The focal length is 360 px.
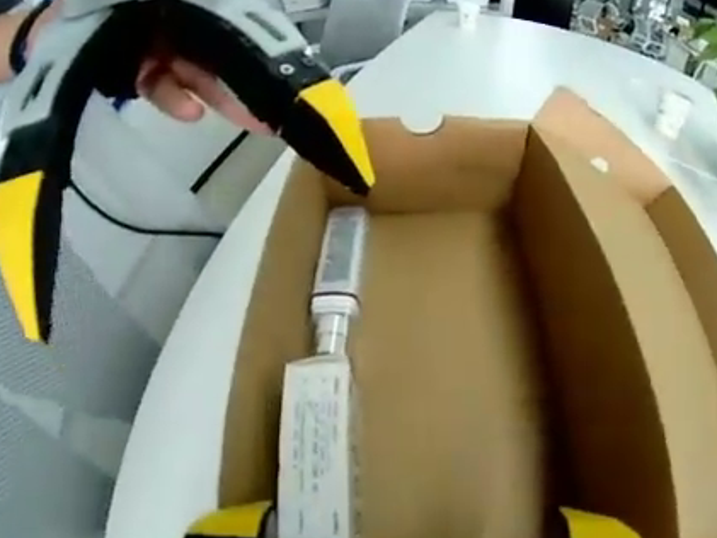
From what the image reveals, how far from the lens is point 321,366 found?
0.466 ft

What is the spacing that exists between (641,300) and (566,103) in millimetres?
153

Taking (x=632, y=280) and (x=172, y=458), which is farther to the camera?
(x=172, y=458)

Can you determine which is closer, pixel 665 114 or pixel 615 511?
pixel 615 511

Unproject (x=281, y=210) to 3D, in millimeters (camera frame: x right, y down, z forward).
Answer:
(-40, -31, 184)

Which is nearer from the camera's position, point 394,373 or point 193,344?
point 394,373

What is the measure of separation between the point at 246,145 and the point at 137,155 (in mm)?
1807

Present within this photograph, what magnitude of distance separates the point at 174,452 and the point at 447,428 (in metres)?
0.174

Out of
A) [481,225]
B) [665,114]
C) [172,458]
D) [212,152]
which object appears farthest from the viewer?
[212,152]

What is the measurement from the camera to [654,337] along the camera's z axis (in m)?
0.114

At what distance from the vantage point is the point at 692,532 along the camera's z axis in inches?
2.32

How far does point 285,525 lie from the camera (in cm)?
9.4

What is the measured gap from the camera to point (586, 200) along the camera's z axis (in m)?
0.168

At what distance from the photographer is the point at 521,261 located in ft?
0.793

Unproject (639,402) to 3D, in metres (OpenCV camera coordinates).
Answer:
(0.105, 0.046, 0.098)

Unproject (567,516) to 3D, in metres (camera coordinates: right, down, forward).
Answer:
(0.059, 0.069, 0.071)

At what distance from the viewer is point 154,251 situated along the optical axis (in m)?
0.273

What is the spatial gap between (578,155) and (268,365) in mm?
252

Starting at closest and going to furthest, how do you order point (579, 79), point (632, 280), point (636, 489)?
point (636, 489) < point (632, 280) < point (579, 79)

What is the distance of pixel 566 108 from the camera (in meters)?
0.205

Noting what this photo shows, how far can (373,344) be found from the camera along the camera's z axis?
21.4 centimetres

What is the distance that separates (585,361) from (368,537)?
0.459ft

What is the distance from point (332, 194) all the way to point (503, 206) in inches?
5.28
